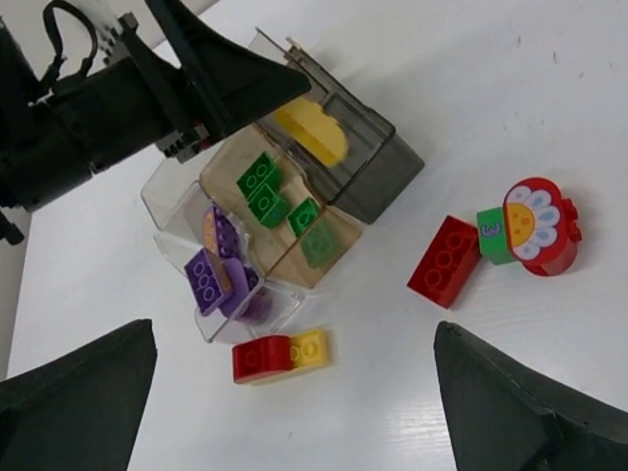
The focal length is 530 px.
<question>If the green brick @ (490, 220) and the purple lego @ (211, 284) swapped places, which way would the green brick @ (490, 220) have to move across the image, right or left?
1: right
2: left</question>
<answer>2</answer>
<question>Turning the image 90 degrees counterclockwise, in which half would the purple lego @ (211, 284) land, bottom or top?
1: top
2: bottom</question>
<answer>2</answer>
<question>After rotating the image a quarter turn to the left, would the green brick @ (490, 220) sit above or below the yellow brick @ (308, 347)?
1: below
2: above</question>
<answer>2</answer>
